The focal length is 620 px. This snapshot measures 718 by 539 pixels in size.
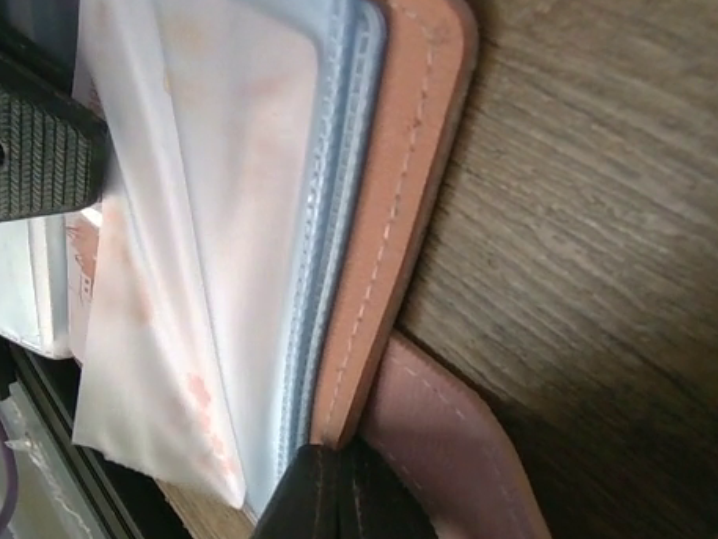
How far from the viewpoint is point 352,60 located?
0.065 metres

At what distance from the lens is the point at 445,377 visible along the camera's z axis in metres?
0.075

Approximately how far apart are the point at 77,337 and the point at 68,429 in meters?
0.145

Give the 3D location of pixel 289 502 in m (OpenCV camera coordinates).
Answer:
(-0.008, 0.027, 0.071)

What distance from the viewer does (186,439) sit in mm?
119

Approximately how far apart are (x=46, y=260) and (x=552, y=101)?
4.34 inches

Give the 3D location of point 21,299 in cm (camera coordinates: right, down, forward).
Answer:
(-7.7, 0.7, 13.5)

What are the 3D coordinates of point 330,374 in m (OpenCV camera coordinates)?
(-0.004, 0.014, 0.084)

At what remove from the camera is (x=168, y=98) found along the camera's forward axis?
8.7 centimetres

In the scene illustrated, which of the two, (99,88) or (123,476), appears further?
(123,476)

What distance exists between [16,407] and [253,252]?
0.997 feet

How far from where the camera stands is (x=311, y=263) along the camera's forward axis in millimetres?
77

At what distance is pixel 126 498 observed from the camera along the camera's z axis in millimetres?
223

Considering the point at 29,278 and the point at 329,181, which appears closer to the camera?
the point at 329,181

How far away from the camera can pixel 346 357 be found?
8.2cm

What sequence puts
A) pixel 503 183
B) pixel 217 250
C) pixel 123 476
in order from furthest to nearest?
1. pixel 123 476
2. pixel 217 250
3. pixel 503 183

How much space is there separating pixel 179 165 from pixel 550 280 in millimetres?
57

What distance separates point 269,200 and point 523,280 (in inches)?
1.34

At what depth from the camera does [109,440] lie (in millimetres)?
136

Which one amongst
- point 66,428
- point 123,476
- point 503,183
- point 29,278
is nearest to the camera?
point 503,183

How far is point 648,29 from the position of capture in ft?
0.157

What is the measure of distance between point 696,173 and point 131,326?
0.334 feet

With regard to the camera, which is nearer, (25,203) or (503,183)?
(503,183)
